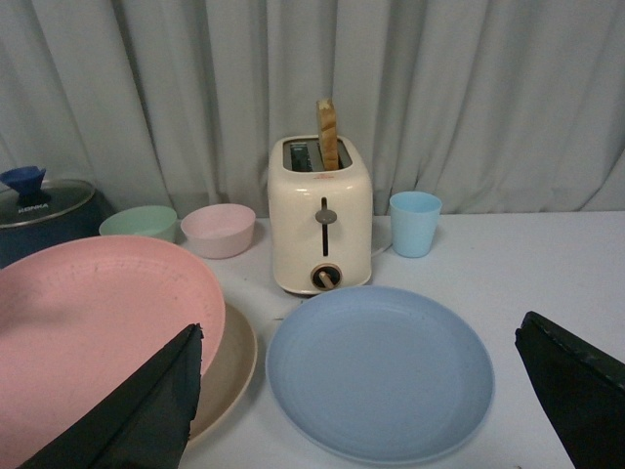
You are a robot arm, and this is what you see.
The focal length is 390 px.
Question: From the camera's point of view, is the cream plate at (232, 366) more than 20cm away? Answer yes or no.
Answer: Yes

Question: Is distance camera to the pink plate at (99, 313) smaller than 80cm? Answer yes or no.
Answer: Yes

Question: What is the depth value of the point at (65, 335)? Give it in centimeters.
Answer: 36.2cm

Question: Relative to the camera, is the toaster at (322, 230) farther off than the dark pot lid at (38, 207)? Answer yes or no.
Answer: No

